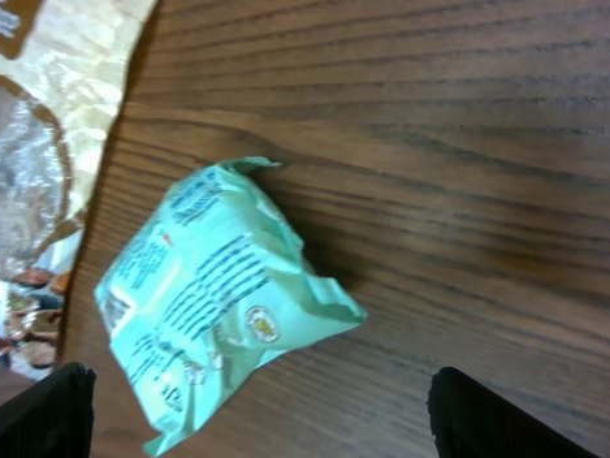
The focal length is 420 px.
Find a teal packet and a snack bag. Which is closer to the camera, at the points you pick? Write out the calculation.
Teal packet: at (216, 299), depth ~ 13.6 cm
Snack bag: at (20, 69), depth ~ 18.2 cm
Compare the depths: 13.6 < 18.2
Closer to the camera: teal packet
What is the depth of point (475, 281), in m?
0.129
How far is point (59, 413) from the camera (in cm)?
7.5
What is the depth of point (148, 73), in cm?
18.3
